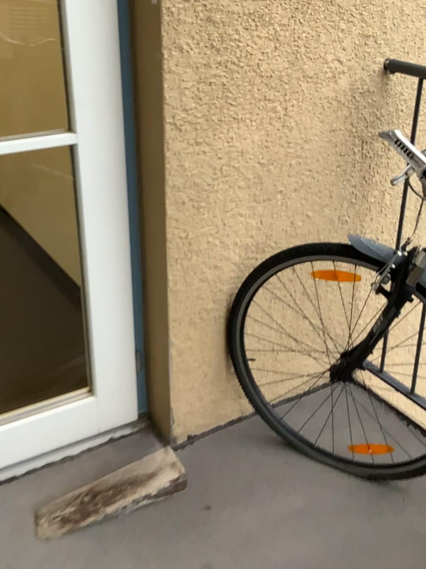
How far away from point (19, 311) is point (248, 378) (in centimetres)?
114

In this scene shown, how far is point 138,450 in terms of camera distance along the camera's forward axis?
2.06 meters

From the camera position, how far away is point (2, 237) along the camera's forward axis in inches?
136

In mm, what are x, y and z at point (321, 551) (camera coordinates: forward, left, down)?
(1754, -260, 638)

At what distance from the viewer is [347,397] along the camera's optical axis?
2254 millimetres

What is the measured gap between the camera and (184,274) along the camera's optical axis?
1.91 m

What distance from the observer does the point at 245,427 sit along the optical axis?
7.07 ft

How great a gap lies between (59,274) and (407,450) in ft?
5.39

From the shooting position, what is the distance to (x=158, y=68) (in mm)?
1617

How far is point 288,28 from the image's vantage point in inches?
68.8

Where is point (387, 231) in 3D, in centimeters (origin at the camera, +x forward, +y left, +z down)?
(218, -53, -16)

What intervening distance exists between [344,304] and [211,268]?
545 mm

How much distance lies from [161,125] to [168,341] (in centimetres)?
62

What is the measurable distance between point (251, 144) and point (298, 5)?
1.19ft

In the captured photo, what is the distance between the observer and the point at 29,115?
10.3 ft

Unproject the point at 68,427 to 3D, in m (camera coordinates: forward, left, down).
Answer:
(2.07, 0.42, 0.41)

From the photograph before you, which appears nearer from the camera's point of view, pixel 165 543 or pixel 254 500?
pixel 165 543

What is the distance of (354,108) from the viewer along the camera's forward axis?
77.5 inches

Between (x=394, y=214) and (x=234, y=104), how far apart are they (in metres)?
0.70

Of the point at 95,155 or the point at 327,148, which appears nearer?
the point at 95,155
